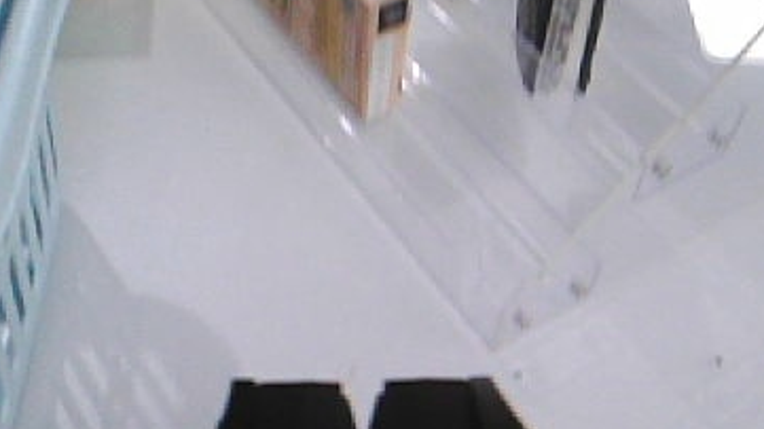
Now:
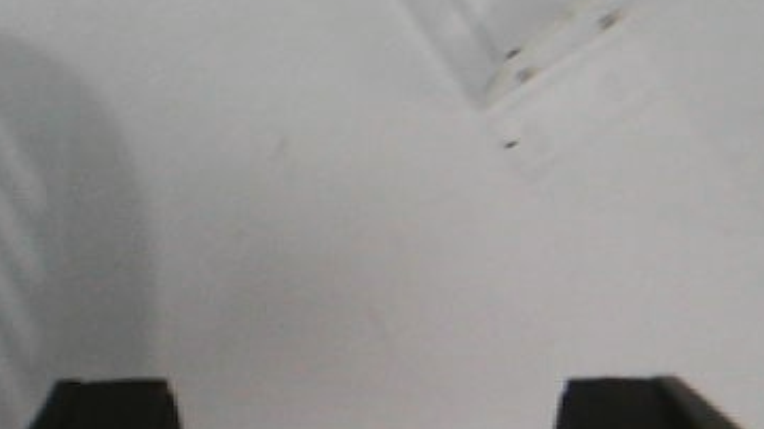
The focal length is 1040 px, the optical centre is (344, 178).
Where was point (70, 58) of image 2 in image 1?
[206, 313]
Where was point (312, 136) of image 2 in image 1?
[370, 368]
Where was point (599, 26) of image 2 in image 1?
[575, 297]
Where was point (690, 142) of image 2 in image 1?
[642, 381]
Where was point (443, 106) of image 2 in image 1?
[462, 351]
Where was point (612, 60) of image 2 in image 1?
[581, 324]
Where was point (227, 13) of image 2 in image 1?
[313, 288]
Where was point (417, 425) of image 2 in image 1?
out of view
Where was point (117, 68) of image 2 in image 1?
[237, 321]
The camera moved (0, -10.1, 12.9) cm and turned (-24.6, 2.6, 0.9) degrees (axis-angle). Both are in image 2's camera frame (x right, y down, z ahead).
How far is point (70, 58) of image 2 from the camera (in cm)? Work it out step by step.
In image 1: (206, 313)
Lens distortion: small
Corrected for the turn = (206, 313) rotated by (24.6, -2.6, -0.9) degrees = (149, -142)
Shift in y = -142 - 58 = -200 px
Pixels from centre = -142 - 178 = -320 px
Depth = (focal length * move down - pixels from centre * move ahead) / shift = (1040 * (-10.1) - (-320) * 12.9) / (-200) = (-10504 - (-4128)) / (-200) = -6376 / (-200) = 31.9 cm
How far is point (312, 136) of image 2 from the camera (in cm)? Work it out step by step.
In image 1: (370, 368)
Lens distortion: small
Corrected for the turn = (370, 368) rotated by (24.6, -2.6, -0.9) degrees = (322, -86)
Shift in y = -86 - 136 = -222 px
Pixels from centre = -86 - 178 = -264 px
Depth = (focal length * move down - pixels from centre * move ahead) / shift = (1040 * (-10.1) - (-264) * 12.9) / (-222) = (-10504 - (-3405.6)) / (-222) = -7098.4 / (-222) = 32.0 cm
